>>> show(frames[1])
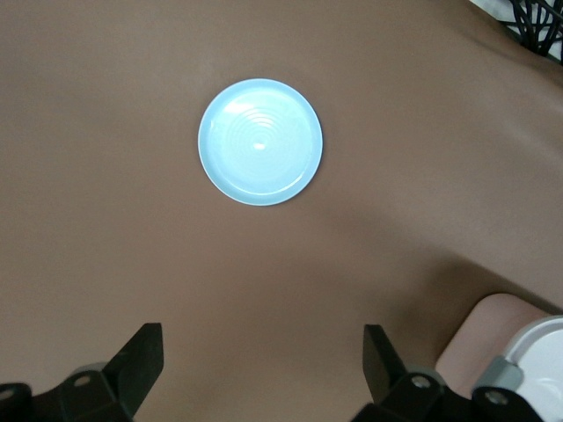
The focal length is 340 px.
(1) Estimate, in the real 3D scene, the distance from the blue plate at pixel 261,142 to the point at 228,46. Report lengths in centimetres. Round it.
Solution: The direct distance between the blue plate at pixel 261,142 and the point at 228,46 works out to 15 centimeters.
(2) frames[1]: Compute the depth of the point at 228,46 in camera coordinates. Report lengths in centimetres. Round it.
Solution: As far as I can tell, the point at 228,46 is 50 centimeters from the camera.
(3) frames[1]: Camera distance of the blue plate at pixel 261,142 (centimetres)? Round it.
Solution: The camera is separated from the blue plate at pixel 261,142 by 52 centimeters.
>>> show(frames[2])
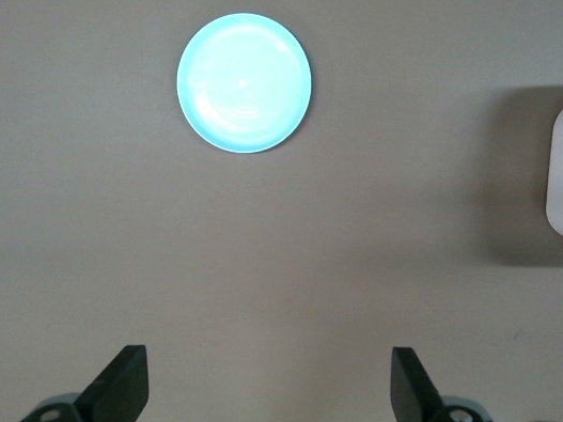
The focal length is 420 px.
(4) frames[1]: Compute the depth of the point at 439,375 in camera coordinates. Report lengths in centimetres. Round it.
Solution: As far as I can tell, the point at 439,375 is 53 centimeters from the camera.
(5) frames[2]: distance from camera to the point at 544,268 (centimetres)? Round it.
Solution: The point at 544,268 lies at roughly 59 centimeters from the camera.
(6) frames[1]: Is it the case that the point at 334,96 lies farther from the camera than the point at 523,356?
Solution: Yes.
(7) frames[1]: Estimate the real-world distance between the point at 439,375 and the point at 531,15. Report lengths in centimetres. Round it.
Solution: The distance separating the point at 439,375 and the point at 531,15 is roughly 54 centimeters.
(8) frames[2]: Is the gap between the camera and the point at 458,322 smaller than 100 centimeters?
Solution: Yes.
